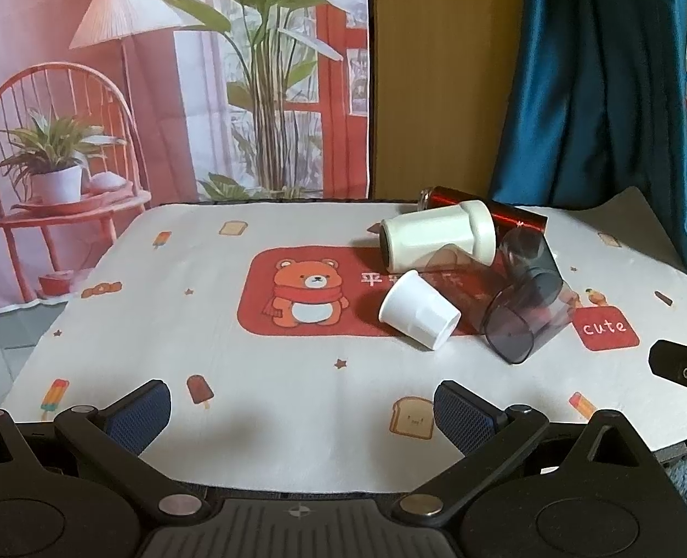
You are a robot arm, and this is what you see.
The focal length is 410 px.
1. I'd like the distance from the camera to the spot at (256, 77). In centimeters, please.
72.2 cm.
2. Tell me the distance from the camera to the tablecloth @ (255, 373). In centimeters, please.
38.0 cm.
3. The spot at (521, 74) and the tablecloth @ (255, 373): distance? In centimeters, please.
58.8 cm.
